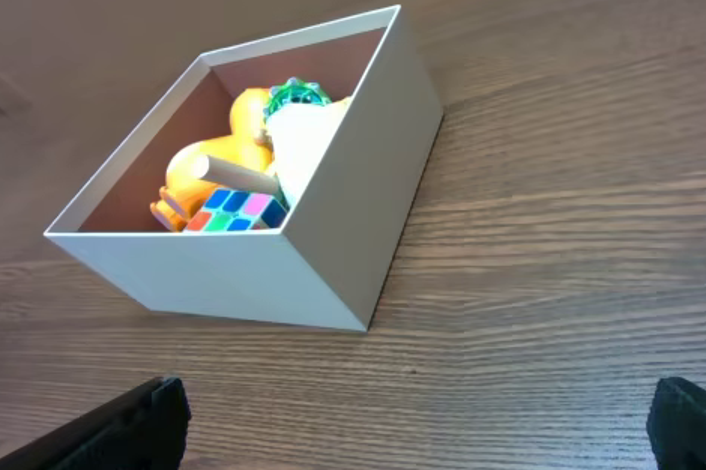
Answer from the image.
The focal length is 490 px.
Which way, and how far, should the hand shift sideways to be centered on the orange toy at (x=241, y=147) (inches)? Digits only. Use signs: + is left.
4.8
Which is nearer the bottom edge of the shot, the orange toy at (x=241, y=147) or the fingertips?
the fingertips
